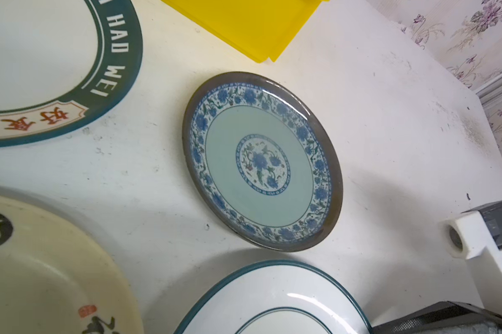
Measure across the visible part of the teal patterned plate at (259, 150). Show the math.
Actual size ≈ 14.8 cm
Edge pixels: (209, 79), (315, 244)
Size in pixels = √((315 - 209)² + (244 - 79)²) = 196 px
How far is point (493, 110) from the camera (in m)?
0.803
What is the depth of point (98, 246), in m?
0.145
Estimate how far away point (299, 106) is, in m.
0.279
